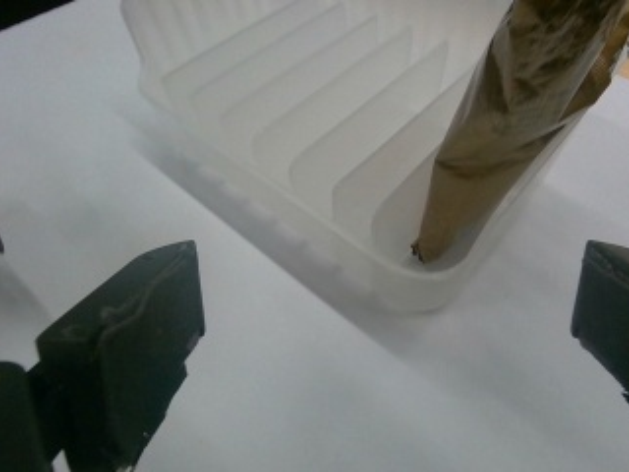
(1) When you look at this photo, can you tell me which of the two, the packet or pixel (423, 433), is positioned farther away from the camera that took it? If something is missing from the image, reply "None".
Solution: pixel (423, 433)
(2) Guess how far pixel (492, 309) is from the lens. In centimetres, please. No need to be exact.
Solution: 21 centimetres
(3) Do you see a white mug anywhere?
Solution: no
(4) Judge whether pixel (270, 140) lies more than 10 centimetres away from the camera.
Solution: yes
